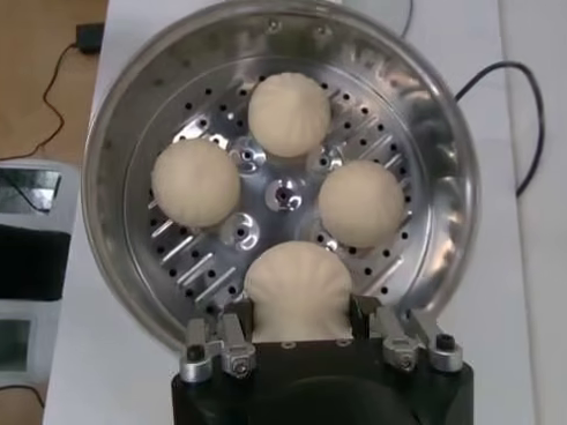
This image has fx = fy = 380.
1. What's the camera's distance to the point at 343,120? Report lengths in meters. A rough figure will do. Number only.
0.36
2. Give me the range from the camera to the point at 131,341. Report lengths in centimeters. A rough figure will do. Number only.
45
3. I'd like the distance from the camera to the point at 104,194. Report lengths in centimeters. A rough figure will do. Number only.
30
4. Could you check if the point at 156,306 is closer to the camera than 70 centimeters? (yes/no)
Yes.
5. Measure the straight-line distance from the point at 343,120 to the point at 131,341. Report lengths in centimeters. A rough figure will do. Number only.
35
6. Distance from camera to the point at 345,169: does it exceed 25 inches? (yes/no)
No.
